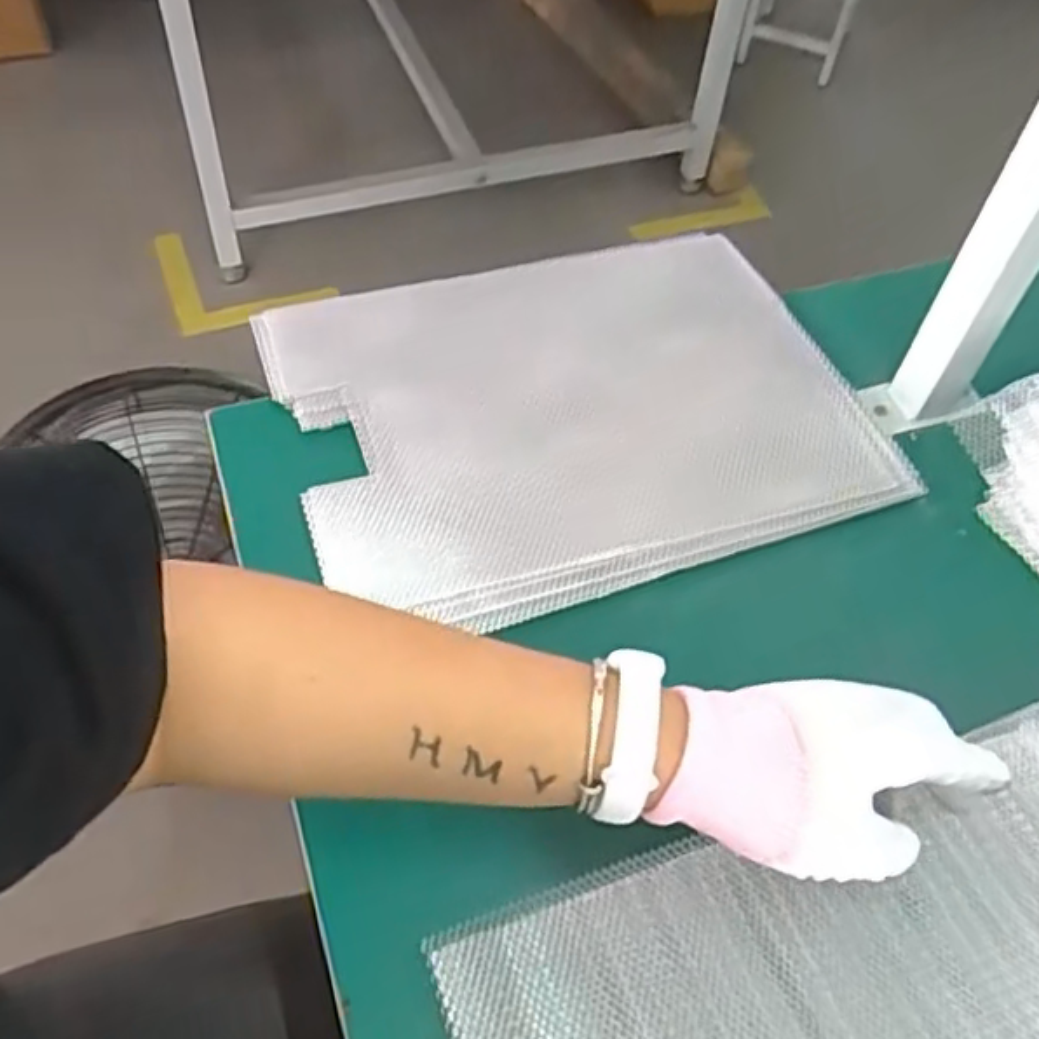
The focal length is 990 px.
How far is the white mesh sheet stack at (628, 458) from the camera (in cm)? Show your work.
Endpoints: (311, 546), (857, 395)
Actual size ≈ 34.4 cm
Apparent size = sqrt((857 - 311)^2 + (546 - 395)^2) = 566 px
Depth = focal length * actual size / apparent size = 990 * 34.4 / 566 = 60.2 cm
